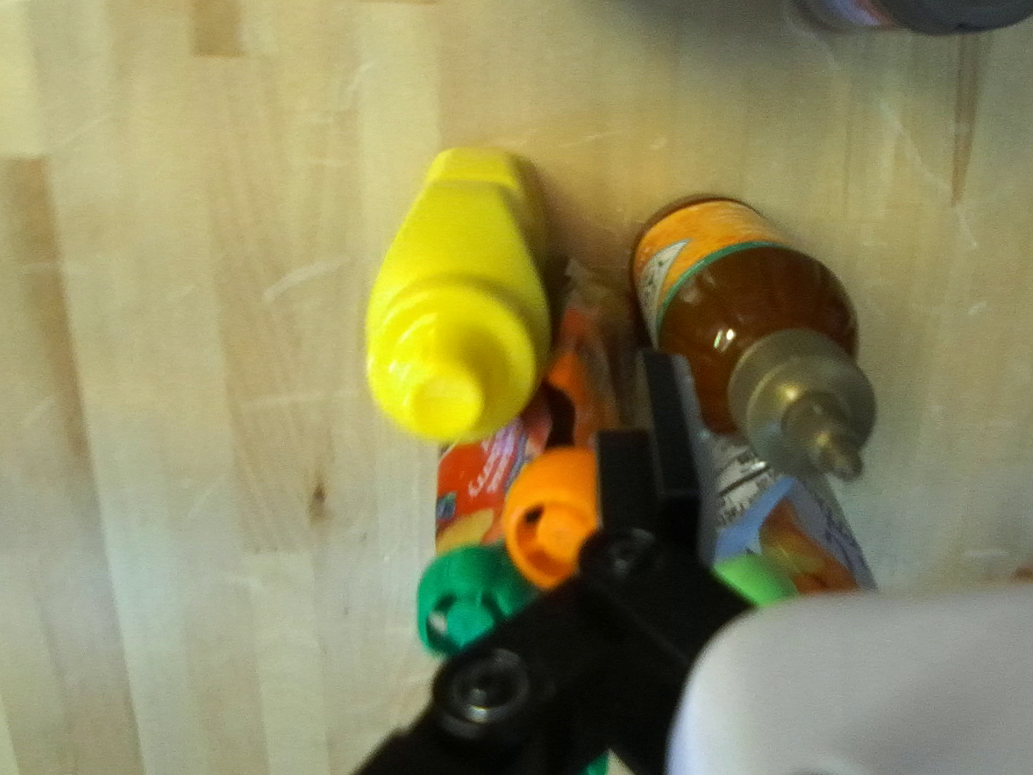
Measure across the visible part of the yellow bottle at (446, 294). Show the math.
Actual span ≈ 4.4 cm
Edge pixels: (370, 298), (543, 291)
Span in the image = √((543 - 370)² + (298 - 291)²) = 173 px
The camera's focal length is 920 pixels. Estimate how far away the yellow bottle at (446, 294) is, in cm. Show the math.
Distance from the camera = focal length · actual span / span in the image = 920 · 4.4 / 173 = 23.4 cm
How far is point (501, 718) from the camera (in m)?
0.100
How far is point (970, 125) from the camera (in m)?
0.341
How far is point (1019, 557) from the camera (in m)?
0.408
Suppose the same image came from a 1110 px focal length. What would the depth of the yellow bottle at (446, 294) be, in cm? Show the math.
Distance from the camera = focal length · actual span / span in the image = 1110 · 4.4 / 173 = 28.2 cm
